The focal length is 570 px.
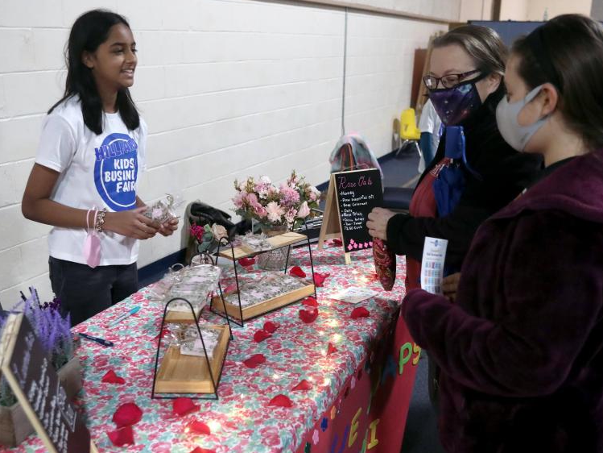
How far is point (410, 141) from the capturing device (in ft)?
28.0

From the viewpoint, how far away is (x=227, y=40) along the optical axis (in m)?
4.23

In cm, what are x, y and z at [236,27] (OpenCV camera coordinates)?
(-49, -149, 431)

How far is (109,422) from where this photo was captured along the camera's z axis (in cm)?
116

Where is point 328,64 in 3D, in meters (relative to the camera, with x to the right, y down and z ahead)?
(0.27, -1.65, 5.93)

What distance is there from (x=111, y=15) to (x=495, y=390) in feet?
5.61

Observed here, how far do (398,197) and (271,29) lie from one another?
188 centimetres

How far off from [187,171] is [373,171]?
7.38 ft

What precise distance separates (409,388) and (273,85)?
3447 mm

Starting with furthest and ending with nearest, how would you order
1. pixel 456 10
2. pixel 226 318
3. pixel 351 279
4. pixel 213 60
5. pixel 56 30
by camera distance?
pixel 456 10 > pixel 213 60 > pixel 56 30 > pixel 351 279 > pixel 226 318

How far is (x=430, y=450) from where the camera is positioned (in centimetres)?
229

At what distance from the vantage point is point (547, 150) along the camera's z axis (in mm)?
1051

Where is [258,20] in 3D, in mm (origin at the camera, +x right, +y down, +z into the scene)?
(-339, -1629, 4586)

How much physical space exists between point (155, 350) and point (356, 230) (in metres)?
0.88

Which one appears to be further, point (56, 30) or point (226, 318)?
point (56, 30)

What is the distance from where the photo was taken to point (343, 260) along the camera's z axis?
2131 mm

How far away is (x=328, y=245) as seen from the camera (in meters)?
2.29

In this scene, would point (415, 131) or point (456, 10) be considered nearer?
point (415, 131)

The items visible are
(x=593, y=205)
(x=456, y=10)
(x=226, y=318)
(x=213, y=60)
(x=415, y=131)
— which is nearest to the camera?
(x=593, y=205)

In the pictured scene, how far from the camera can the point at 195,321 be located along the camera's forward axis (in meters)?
1.25

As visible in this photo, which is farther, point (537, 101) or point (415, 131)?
point (415, 131)

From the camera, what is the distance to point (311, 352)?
4.75 ft

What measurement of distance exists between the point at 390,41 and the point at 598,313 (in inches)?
289
